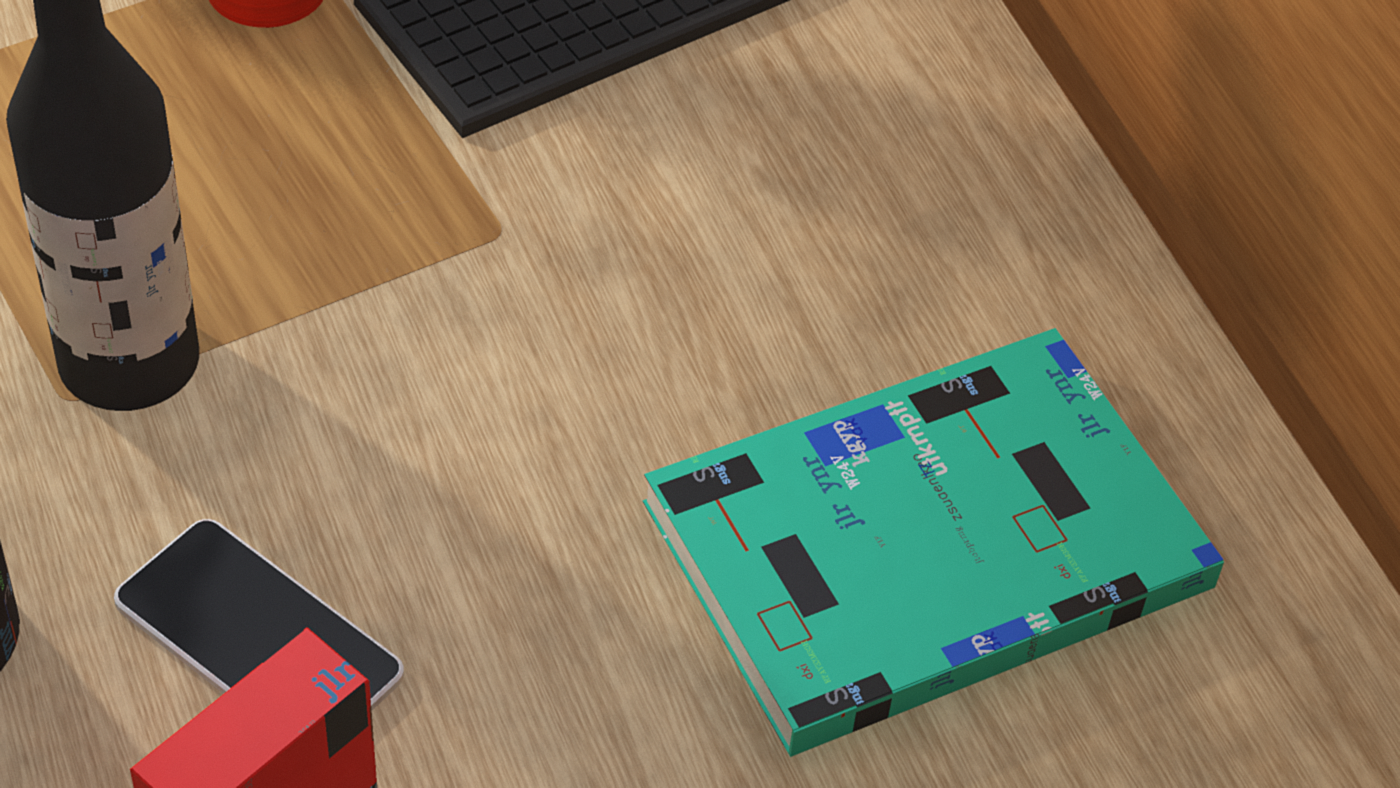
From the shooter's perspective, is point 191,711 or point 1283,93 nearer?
point 191,711

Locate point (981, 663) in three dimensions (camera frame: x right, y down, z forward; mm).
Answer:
(140, 134, 1344)

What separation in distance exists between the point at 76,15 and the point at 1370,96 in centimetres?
63.9

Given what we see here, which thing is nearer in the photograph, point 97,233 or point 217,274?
point 97,233

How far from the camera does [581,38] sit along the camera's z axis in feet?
5.274

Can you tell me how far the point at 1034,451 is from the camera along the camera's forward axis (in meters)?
1.422

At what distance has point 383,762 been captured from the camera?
1.311 metres

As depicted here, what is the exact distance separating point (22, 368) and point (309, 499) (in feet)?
0.590

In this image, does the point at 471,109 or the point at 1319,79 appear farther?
the point at 471,109

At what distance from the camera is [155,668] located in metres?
1.337

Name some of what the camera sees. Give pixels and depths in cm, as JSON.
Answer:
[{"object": "book", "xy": [927, 538], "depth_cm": 138.3}]

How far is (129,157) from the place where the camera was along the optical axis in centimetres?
129.7

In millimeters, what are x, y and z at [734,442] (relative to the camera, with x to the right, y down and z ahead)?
(18, 25, 1415)

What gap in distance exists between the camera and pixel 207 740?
1100 millimetres

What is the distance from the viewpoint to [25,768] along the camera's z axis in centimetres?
129.8

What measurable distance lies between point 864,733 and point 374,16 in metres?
0.556

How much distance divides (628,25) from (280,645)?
472mm

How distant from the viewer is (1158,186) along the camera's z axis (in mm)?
1616
